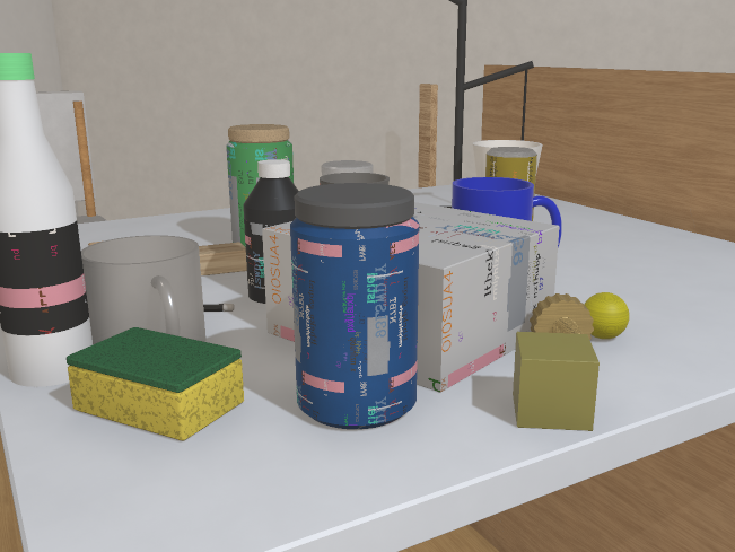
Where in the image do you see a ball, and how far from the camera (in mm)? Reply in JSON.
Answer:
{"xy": [607, 315], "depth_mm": 604}

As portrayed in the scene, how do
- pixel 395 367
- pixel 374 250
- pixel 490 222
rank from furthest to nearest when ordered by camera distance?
pixel 490 222 → pixel 395 367 → pixel 374 250

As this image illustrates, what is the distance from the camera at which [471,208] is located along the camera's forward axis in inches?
27.29

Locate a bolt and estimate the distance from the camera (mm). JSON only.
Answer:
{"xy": [561, 316], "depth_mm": 582}

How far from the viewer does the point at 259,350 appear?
610 mm

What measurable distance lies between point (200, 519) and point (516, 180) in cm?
47.7

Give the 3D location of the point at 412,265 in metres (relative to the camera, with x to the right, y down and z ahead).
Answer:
(0.028, -0.006, 0.465)

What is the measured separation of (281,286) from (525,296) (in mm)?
201

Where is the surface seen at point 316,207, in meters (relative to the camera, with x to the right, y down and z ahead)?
(-0.030, -0.041, 0.443)

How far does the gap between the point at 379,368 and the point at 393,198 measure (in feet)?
0.349

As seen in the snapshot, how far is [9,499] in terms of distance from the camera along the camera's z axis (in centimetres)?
171.6

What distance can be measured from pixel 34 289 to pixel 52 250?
30mm

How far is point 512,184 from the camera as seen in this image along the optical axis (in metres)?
0.745

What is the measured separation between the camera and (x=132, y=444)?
46.8 centimetres

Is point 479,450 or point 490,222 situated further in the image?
point 490,222

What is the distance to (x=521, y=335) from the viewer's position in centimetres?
50.5

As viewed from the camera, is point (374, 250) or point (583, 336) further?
point (583, 336)

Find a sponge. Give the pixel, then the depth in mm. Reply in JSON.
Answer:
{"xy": [156, 382], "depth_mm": 464}

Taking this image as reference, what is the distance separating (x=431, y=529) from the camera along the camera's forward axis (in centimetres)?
41.6

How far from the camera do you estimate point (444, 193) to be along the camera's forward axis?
1261mm
